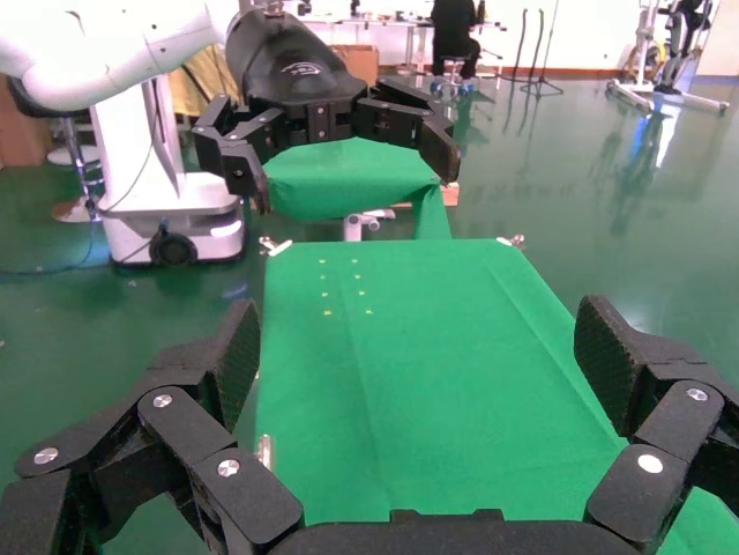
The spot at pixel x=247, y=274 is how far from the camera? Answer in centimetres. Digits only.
192.4

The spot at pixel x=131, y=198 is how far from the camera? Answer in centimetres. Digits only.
177.9

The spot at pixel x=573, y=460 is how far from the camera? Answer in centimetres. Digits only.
62.7

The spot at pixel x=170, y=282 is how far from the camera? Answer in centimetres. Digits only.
189.5

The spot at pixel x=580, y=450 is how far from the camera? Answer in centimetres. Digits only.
64.1

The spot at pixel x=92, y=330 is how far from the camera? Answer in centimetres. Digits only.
167.2

